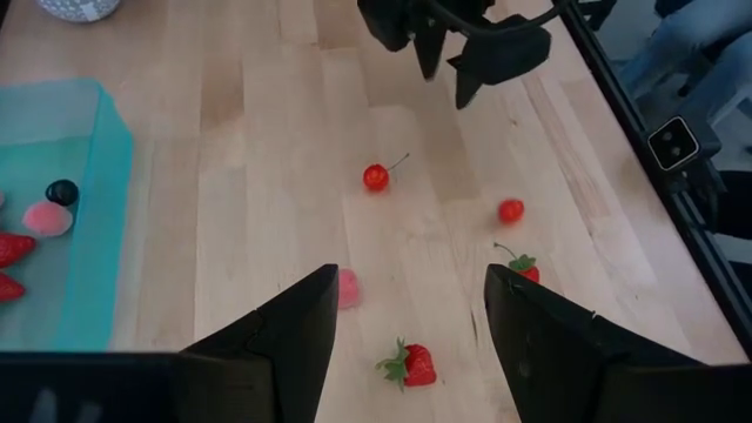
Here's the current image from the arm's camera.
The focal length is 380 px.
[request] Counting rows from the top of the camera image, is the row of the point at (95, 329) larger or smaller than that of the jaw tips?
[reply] larger
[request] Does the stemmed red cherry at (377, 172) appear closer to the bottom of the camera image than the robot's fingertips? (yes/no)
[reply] no
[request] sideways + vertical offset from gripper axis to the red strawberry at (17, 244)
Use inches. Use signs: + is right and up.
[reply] (-12.9, -3.2)
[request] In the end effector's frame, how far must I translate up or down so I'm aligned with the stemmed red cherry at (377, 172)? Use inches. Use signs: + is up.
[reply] -1.3
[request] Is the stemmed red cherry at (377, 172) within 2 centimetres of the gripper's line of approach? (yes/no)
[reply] no
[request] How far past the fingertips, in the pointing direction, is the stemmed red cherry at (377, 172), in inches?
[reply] 10.6
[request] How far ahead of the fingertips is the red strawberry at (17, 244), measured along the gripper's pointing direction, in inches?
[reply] 8.0
